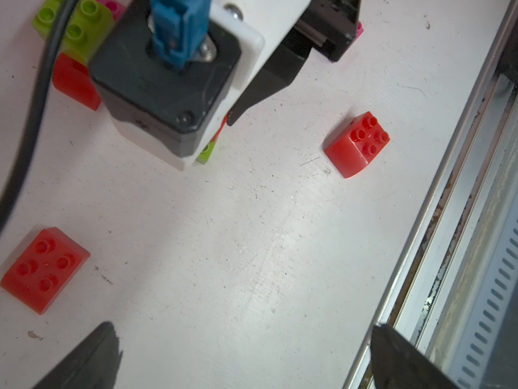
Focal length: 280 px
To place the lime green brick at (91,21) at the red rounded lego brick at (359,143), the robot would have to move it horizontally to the right in the image.
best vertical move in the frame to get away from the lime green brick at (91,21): down
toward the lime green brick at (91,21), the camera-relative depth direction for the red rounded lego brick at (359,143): closer
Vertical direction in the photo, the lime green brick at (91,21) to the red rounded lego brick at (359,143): down.
